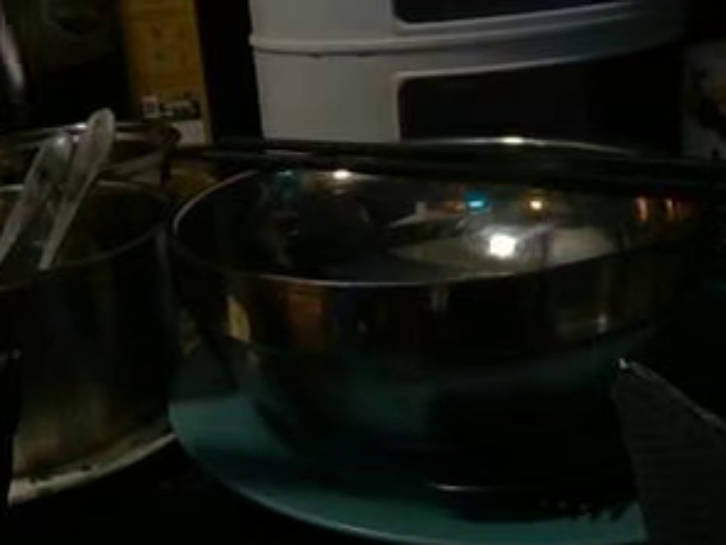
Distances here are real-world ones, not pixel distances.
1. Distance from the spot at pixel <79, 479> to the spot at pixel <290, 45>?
27.0 cm.
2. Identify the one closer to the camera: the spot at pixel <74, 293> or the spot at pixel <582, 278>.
The spot at pixel <582, 278>.
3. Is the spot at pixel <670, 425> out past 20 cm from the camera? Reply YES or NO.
NO.
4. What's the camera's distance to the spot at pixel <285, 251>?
36.0 cm.
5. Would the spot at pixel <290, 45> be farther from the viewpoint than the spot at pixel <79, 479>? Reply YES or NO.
YES.
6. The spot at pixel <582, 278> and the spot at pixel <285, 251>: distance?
12.5 cm.
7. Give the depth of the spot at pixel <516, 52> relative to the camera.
47.0 cm.
